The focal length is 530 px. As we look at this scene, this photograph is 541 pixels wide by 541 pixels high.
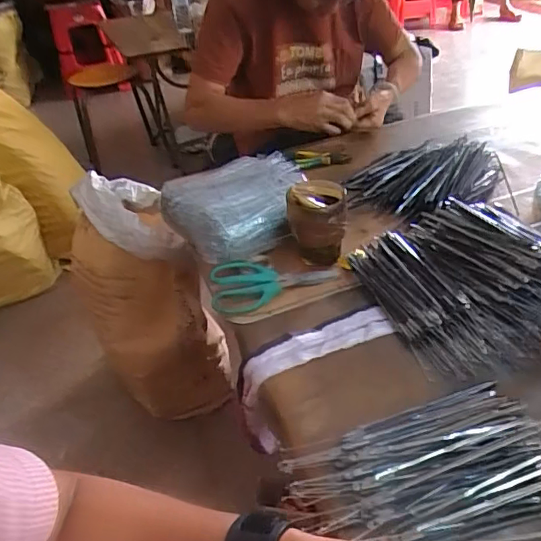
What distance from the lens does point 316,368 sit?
62.8cm

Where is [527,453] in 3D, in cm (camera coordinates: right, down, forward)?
(24.9, 17.8, 48.4)

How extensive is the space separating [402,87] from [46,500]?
108.4 centimetres

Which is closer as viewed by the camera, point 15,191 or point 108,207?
point 108,207

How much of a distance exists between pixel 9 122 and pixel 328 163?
1.158 m

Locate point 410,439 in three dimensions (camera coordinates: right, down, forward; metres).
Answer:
(0.142, 0.170, 0.515)

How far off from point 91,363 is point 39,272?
36.3 centimetres

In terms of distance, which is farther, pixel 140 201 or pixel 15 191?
pixel 15 191

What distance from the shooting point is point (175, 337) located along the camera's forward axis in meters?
1.186

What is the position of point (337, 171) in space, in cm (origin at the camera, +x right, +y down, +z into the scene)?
(13.2, -19.3, 103.0)

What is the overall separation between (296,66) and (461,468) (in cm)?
93.0

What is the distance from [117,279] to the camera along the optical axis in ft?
3.871

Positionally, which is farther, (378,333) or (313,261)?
(313,261)

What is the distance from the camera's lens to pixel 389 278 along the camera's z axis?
0.708 meters

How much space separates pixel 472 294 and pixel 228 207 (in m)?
0.379

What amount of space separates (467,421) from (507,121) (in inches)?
34.70

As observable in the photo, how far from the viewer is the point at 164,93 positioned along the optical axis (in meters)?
2.318

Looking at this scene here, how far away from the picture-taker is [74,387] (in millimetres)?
1656

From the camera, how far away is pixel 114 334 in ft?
4.069

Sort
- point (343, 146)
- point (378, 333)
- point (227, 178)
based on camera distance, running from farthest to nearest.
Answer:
point (343, 146), point (227, 178), point (378, 333)

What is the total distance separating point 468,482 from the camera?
47.2cm

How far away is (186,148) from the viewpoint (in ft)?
7.675

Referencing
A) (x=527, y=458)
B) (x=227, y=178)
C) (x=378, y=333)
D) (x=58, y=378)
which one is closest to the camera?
(x=527, y=458)
